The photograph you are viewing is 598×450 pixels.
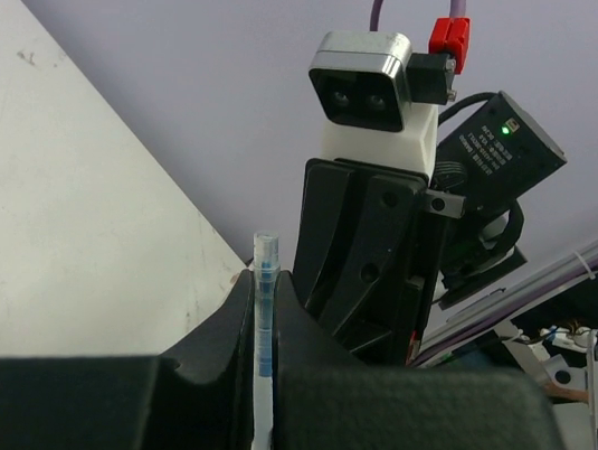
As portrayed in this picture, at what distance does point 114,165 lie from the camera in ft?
2.013

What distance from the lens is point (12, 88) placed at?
53.7cm

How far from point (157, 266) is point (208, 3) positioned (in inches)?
16.25

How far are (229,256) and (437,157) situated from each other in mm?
505

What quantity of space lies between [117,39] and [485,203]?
67.5cm

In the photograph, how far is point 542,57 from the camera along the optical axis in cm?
61.3

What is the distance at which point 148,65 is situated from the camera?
2.335 ft

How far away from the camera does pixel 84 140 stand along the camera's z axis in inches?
23.23

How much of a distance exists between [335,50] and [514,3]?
0.540 m

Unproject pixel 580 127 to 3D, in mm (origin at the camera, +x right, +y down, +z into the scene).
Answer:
(403, -140, 630)

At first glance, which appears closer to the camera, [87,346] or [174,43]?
[87,346]

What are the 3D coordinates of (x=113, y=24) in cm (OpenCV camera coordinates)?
(-30.3, -32.7, 70.2)

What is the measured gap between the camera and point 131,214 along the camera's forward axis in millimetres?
580

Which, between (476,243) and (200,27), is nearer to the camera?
(476,243)

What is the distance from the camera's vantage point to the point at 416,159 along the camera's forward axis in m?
0.207

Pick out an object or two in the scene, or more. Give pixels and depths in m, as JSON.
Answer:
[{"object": "pen", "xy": [266, 253], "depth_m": 0.140}]

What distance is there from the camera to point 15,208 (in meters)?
0.434

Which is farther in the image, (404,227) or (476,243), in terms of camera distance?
(476,243)
